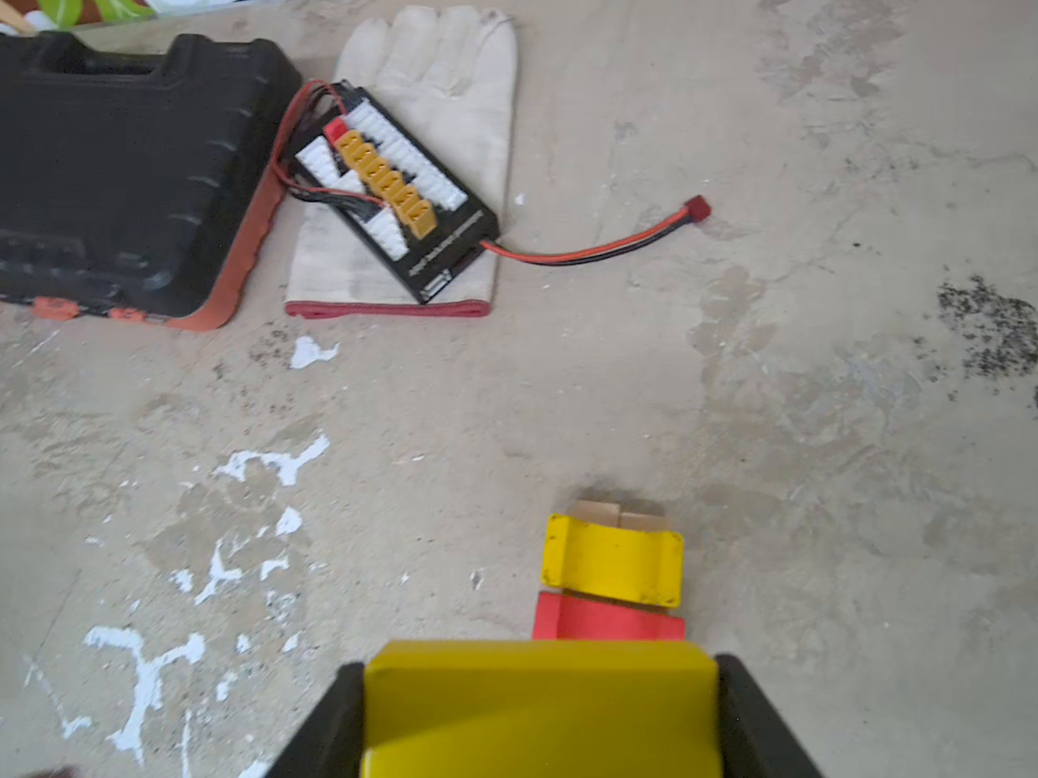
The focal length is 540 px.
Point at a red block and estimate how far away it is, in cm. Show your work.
Position in the image: (569, 617)
Edges: (536, 615), (674, 616)
Size in pixels = √((674 - 536)² + (616 - 615)²) = 138 px
True size ≈ 5.7 cm
Depth = focal length · true size / size in pixels = 540 · 5.7 / 138 = 22.3 cm
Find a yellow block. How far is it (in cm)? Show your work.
Position in the image: (543, 752)
Edges: (364, 752), (718, 752)
Size in pixels = 718 - 364 = 354 px
True size ≈ 5.4 cm
Depth = focal length · true size / size in pixels = 540 · 5.4 / 354 = 8.2 cm
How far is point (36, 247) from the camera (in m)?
0.317
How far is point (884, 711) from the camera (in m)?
0.231
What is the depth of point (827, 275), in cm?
30.6
